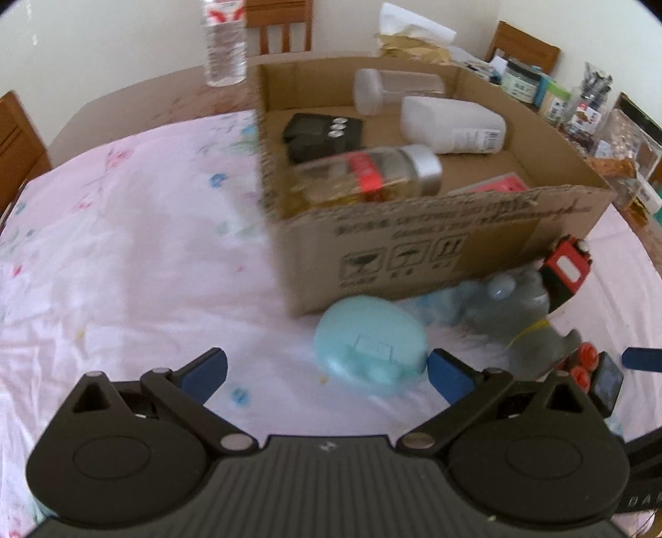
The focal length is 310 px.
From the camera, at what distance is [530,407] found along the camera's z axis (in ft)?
0.209

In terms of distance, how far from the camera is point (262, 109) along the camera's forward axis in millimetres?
178

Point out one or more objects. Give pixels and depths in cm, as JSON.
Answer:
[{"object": "pale blue round plastic case", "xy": [370, 346], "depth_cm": 13.4}]

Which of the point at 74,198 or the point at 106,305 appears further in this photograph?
the point at 74,198

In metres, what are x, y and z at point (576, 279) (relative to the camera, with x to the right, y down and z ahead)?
(0.149, 0.001, 0.140)

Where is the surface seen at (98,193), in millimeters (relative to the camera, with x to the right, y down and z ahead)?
(-223, -82, 229)

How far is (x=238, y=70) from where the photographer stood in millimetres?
370

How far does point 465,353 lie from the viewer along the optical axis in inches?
6.45

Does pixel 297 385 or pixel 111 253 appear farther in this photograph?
pixel 111 253

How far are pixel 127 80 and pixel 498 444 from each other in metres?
1.393

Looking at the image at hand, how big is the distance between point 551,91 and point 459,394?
579mm

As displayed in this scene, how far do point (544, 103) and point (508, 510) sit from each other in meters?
0.628

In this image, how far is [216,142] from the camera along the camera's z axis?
273mm

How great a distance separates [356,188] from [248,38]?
1125 mm

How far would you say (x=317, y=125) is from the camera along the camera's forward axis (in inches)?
10.00

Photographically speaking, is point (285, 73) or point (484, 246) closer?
point (484, 246)

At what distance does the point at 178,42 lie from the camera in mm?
794

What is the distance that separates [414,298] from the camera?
183 millimetres
